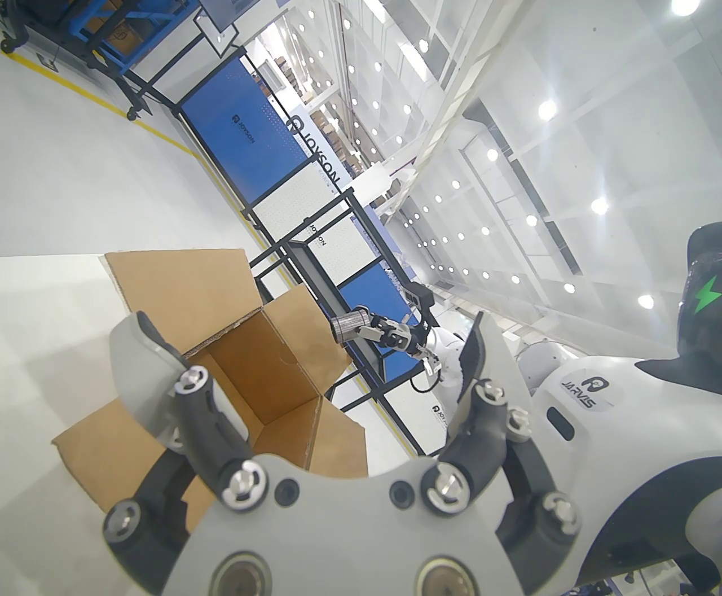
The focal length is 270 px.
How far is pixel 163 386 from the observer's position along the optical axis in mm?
82

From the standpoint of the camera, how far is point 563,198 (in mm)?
4406

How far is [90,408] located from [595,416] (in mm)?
669

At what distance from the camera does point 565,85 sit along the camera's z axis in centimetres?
347.6

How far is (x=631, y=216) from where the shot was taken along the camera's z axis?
3.689 metres

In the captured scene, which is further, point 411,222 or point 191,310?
point 411,222

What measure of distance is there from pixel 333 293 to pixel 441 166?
19.739 ft

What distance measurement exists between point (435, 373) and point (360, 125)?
273.20 inches

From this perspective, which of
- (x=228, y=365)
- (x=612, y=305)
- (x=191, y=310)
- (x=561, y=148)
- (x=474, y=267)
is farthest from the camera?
(x=474, y=267)

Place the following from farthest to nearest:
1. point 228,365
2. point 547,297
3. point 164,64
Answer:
1. point 547,297
2. point 164,64
3. point 228,365

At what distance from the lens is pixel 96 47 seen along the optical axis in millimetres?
1752

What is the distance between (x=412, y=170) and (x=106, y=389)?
6.743 meters

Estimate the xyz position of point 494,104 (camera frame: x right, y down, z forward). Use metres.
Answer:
(2.572, -3.410, 4.446)

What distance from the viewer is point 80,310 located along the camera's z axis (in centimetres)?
37.7

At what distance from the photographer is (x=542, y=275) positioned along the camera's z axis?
18.447 ft

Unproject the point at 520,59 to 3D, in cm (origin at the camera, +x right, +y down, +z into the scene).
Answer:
(261.3, -362.3, 371.5)

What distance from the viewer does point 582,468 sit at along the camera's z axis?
33.5cm

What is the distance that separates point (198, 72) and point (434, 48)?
3.692 m

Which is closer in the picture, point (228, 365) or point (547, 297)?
point (228, 365)

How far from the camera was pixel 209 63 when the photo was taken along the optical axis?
2829 millimetres

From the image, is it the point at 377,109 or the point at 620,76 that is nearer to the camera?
the point at 620,76

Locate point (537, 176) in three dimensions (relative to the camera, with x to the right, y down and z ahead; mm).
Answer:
(3371, -2200, 4554)

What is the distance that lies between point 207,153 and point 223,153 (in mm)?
206
